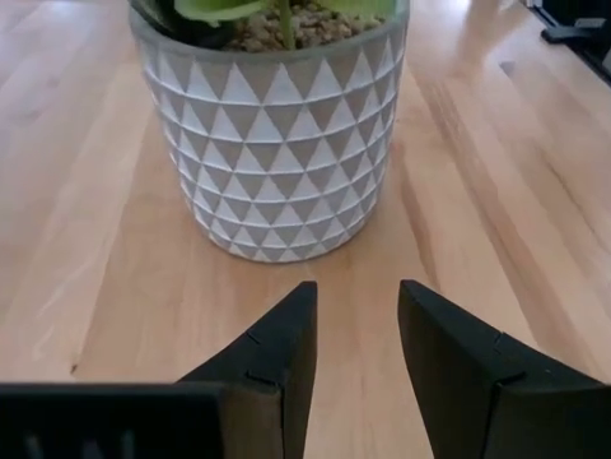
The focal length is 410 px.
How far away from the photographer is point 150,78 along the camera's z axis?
183mm

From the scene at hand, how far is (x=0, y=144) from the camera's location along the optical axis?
0.320 metres

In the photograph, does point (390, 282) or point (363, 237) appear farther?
point (363, 237)

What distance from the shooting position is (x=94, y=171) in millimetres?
299

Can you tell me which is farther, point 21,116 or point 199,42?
point 21,116

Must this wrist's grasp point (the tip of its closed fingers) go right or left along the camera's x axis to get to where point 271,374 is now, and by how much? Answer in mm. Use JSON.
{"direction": "left", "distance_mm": 19}

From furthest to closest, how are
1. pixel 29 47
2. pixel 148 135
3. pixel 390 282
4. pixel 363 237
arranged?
1. pixel 29 47
2. pixel 148 135
3. pixel 363 237
4. pixel 390 282

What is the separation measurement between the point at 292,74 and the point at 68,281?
0.176 m

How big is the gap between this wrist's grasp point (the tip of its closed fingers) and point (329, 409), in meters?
0.099

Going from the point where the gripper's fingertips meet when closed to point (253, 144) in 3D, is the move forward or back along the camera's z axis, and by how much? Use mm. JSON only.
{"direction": "forward", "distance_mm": 69}

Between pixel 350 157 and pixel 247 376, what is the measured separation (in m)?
0.149

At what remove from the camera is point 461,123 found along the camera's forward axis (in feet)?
1.102

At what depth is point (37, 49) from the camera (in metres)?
0.422

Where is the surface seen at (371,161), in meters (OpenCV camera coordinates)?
(0.034, -0.035, 0.210)

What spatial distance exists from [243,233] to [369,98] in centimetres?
9.7

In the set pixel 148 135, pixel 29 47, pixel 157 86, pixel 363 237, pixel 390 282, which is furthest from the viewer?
pixel 29 47

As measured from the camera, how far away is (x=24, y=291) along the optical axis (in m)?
0.233

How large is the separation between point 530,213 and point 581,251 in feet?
0.126

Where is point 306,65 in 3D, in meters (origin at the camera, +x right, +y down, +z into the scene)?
(0.000, -0.061, 0.154)

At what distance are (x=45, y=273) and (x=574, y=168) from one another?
0.360 metres

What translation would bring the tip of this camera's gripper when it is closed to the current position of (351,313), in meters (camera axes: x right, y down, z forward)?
(0.011, 0.024, 0.112)

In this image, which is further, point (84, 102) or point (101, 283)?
point (84, 102)

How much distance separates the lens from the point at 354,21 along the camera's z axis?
154 millimetres

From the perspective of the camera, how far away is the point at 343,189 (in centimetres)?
20.8

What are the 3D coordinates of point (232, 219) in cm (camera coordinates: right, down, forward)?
(-3.8, -0.5, 22.0)

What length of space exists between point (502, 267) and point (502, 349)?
0.623 feet

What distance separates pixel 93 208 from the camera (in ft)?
0.901
